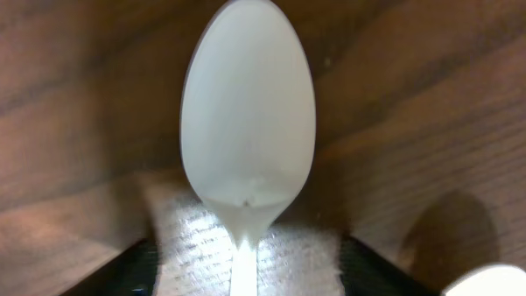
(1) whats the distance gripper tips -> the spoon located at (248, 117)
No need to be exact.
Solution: 5 centimeters
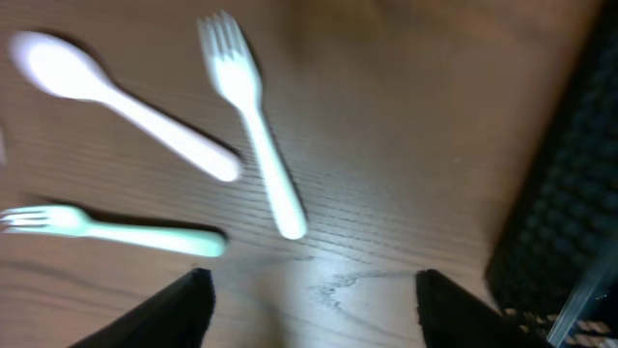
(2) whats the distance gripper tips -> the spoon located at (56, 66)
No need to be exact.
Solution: 22 centimeters
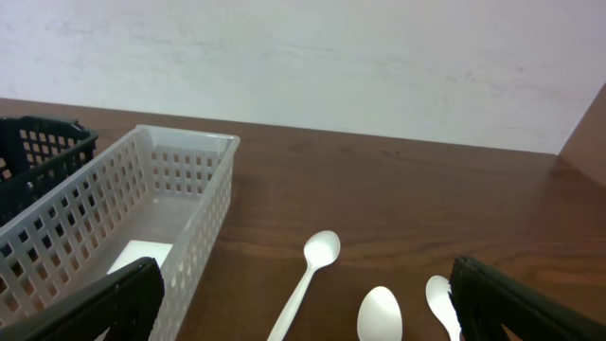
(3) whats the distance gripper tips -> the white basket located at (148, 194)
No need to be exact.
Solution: 34 centimeters
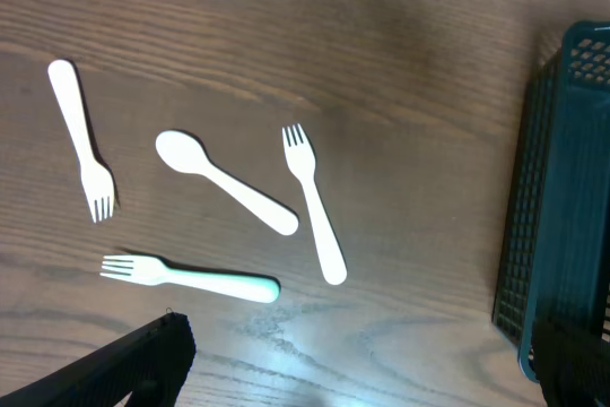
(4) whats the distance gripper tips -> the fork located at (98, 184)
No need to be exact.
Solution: 35 centimeters
